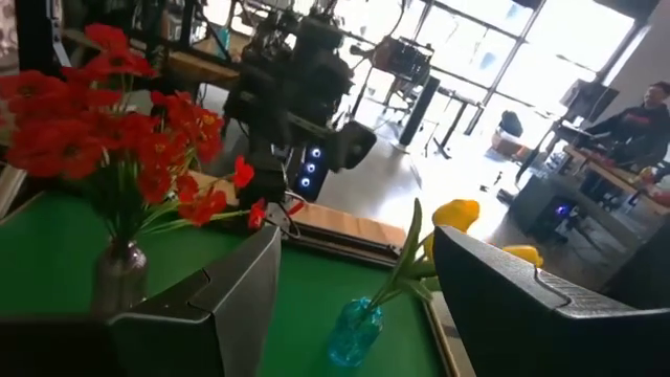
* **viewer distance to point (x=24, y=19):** 46.3cm
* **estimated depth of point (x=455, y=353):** 58.3cm
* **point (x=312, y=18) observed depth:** 45.0cm
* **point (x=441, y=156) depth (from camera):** 430.4cm
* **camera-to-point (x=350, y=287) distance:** 64.9cm
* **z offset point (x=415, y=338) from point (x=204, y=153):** 26.6cm
